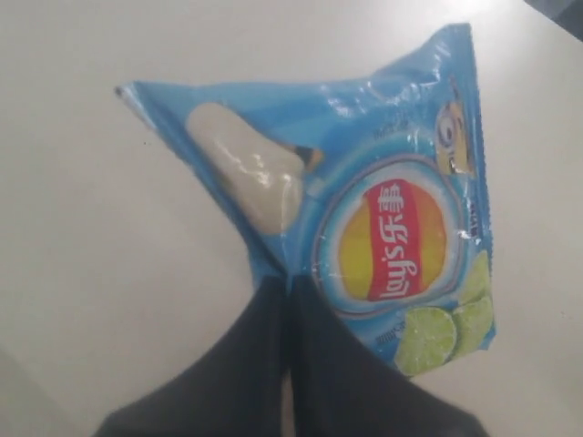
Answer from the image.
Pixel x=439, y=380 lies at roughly 289 mm from the camera.
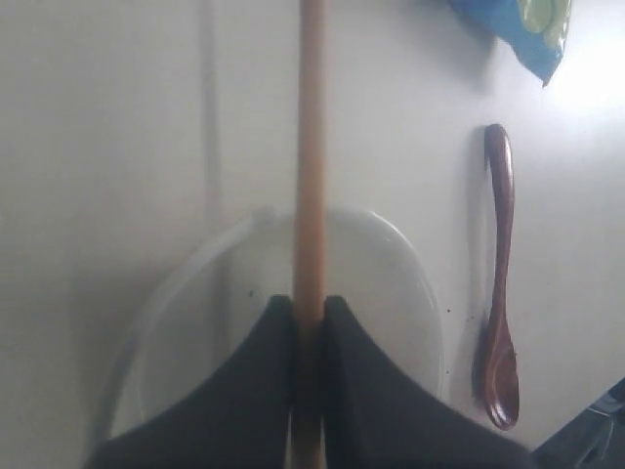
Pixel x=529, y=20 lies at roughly 260 mm from the camera.
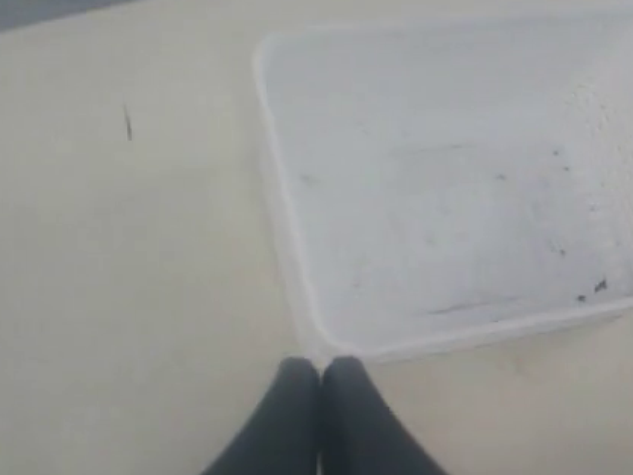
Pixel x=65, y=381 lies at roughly 351 mm from the camera.
